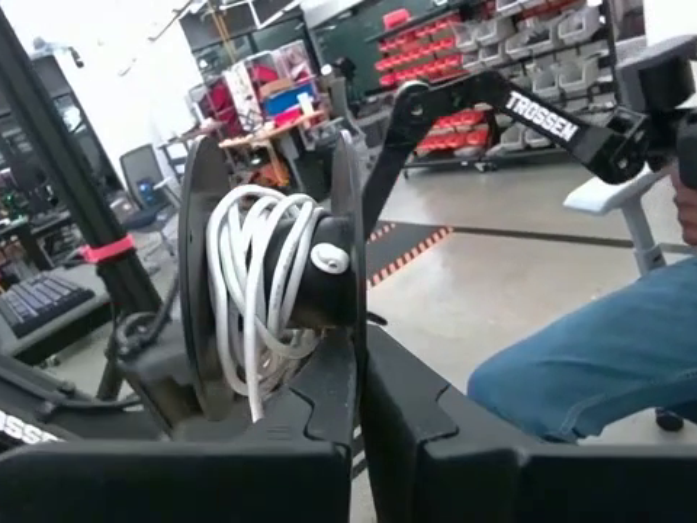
Operator: How far away does the spot at pixel <198, 349> sit from the point where this was shot?
Robot: Roughly 0.11 metres
Operator: how far between the spot at pixel <198, 349> and the spot at pixel <400, 372>
Robot: Roughly 0.06 metres
Operator: From the camera, how far is the spot at pixel <375, 256>?
Robot: Roughly 2.91 metres
Operator: If you measured straight from the spot at pixel <462, 262> to the spot at pixel <267, 244> with a ruler, what would you get?
Robot: Roughly 2.42 metres
Operator: Estimate depth: the spot at pixel <400, 372>.
Robot: Roughly 0.08 metres
Operator: Tell me the distance from the camera to the spot at pixel <267, 244>.
Robot: Roughly 0.12 metres
Operator: For the spot at pixel <15, 237> and the spot at pixel <462, 262>, which is farther from the camera?
Robot: The spot at pixel <15, 237>
